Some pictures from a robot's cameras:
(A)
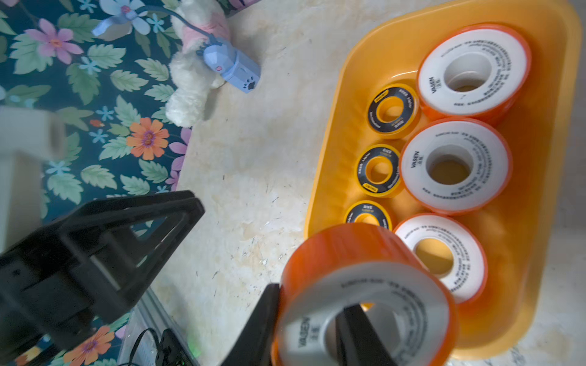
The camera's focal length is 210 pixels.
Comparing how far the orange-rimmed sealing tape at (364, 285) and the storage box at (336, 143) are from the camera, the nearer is the orange-rimmed sealing tape.
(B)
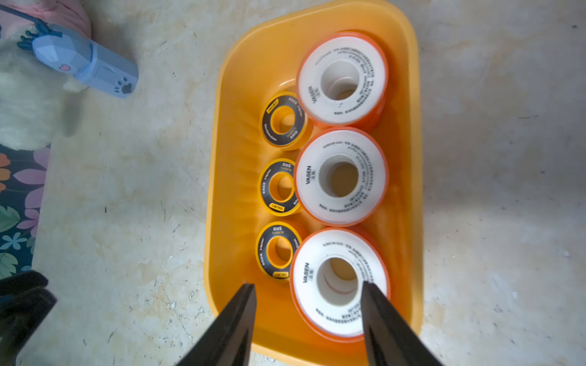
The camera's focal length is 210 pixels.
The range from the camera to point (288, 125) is 21.3 cm.
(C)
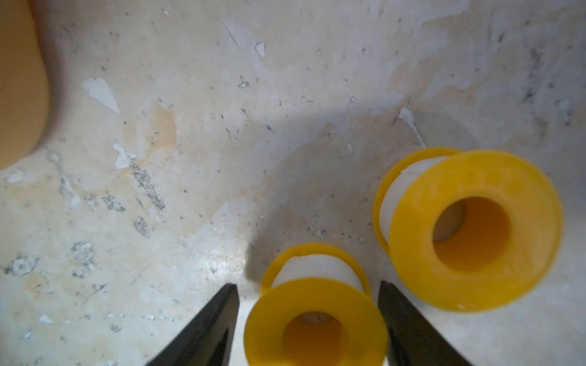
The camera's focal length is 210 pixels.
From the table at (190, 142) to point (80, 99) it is 5.5 cm.
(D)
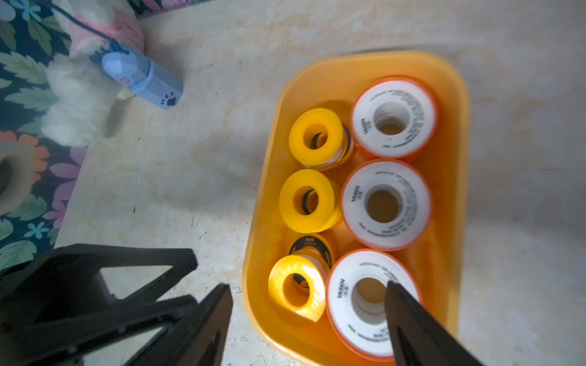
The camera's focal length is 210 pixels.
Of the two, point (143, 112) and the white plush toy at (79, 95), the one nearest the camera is the white plush toy at (79, 95).
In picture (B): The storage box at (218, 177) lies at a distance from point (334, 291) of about 12.9 cm.
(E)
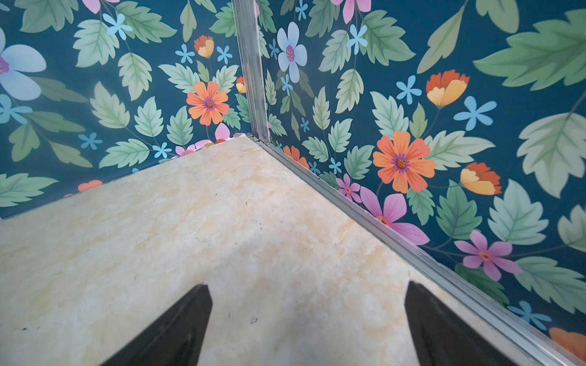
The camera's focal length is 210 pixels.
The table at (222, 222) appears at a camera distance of 29.8 cm.
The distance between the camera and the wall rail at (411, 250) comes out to 27.8 cm.
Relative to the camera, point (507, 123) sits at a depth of 19.0 cm.
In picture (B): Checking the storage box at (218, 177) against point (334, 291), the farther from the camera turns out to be the storage box at (218, 177).
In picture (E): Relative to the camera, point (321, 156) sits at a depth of 41.3 cm.
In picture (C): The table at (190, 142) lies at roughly 9.7 cm from the camera.
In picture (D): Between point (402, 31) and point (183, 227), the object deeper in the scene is point (183, 227).
